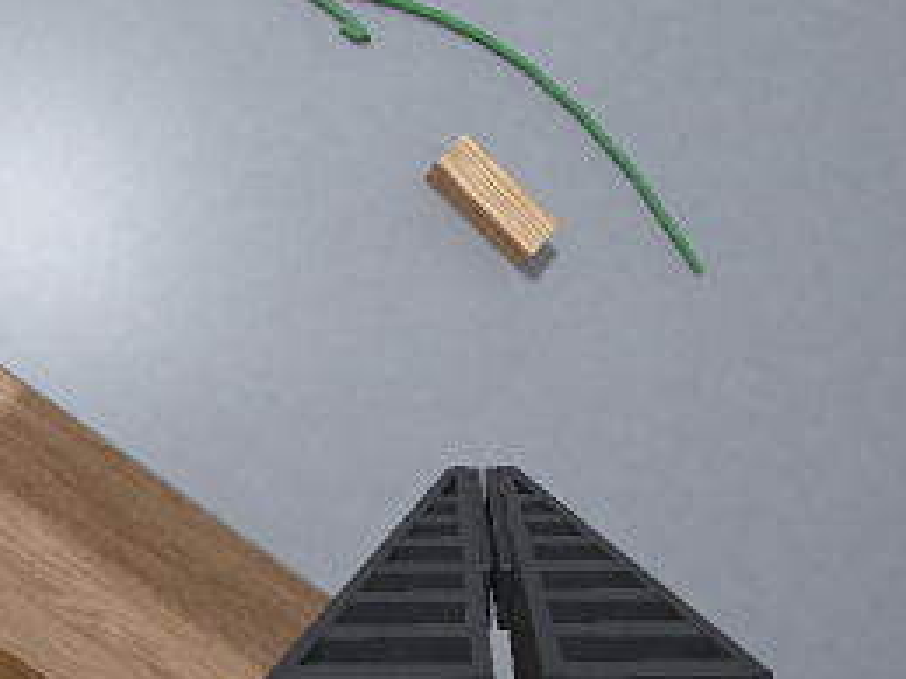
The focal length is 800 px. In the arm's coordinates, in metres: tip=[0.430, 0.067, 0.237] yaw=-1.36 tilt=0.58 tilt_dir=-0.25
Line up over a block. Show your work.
Block: pixel (491, 201)
Spot straight below the gripper: (320, 487)
Offset right in the picture ≈ 0.077 m
Offset up in the picture ≈ 0.136 m
Picture right, in the arm's axes = (cos(yaw), sin(yaw)) = (cos(-1.36), sin(-1.36)) = (0.209, -0.978)
Picture up, in the arm's axes = (-sin(yaw), cos(yaw)) = (0.978, 0.209)
Move = offset right × picture right + offset up × picture up = 0.077 × (0.209, -0.978) + 0.136 × (0.978, 0.209) = (0.149, -0.047) m
Goal = tip + move = (0.430, 0.067) + (0.149, -0.047) = (0.579, 0.020) m
Distance to move = √(0.149² + (-0.047)²) = 0.156 m
Lined up already (within 0.02 m)? 0.156 ≥ 0.02, so no
